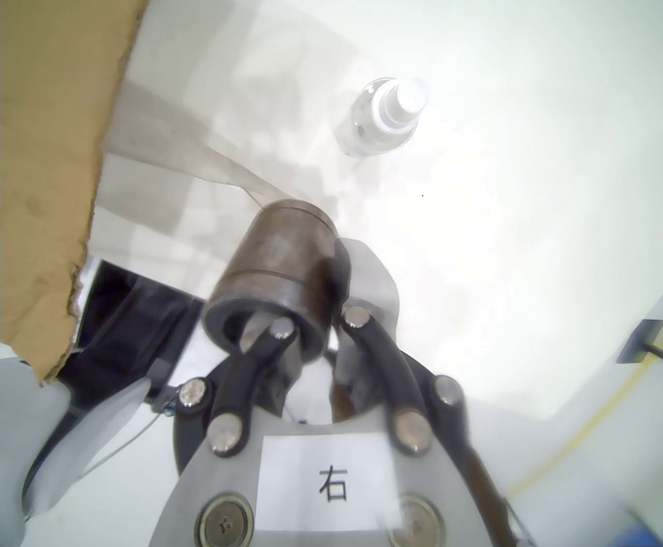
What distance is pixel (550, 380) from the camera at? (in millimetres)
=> 357
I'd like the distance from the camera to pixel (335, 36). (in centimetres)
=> 19.7
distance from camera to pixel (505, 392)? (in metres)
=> 0.361
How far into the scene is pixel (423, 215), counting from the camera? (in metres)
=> 0.257
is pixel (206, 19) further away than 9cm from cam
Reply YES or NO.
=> YES
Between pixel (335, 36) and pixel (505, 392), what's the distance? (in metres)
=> 0.493
